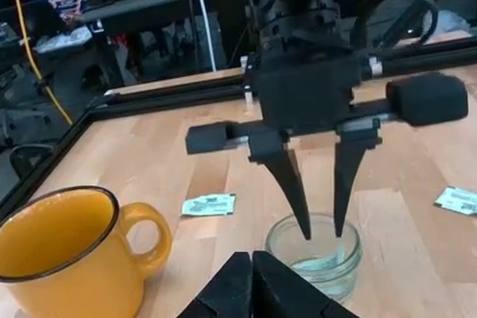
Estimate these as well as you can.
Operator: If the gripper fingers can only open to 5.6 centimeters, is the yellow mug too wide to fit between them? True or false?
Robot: true
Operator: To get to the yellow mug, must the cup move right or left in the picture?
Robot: left
